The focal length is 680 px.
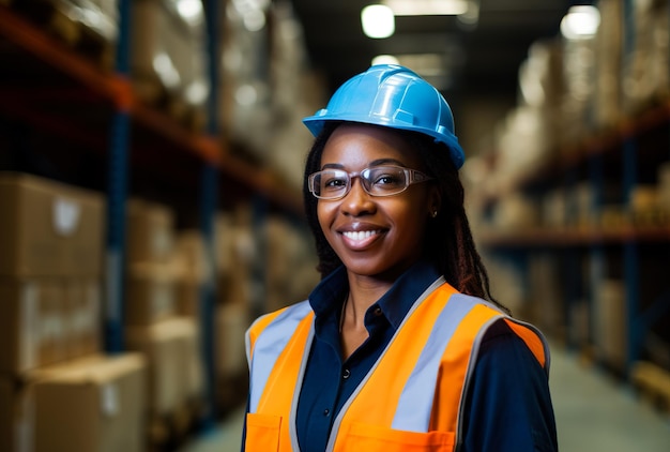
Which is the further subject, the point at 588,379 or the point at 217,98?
the point at 588,379

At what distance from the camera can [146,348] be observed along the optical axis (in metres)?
4.09

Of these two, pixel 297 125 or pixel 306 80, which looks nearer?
pixel 297 125

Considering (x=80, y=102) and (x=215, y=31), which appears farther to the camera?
(x=215, y=31)

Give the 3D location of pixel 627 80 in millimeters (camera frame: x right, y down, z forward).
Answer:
(2605, -1291, 6023)

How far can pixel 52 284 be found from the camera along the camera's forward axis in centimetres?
310

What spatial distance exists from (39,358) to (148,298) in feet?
4.11

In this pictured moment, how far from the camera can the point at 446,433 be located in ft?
4.25

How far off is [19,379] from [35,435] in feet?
0.91

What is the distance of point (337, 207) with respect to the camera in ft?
5.30

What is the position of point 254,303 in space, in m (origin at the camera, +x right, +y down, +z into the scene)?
(-0.83, 0.80, 6.96)

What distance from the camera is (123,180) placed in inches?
145

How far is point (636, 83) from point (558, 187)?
17.0ft

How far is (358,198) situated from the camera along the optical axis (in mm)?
1549

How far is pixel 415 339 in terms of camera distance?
4.69 feet

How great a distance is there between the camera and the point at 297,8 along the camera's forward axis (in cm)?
1233

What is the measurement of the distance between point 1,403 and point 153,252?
168 centimetres

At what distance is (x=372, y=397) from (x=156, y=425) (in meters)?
3.04

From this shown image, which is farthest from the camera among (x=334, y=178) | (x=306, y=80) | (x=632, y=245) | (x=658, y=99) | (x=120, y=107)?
(x=306, y=80)

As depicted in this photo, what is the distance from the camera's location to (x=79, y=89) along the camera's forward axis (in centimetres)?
350

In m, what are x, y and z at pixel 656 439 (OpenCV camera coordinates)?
(2.31, 1.53, 4.85)

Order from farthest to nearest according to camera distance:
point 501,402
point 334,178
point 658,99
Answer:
point 658,99 → point 334,178 → point 501,402

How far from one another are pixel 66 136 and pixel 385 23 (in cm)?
915
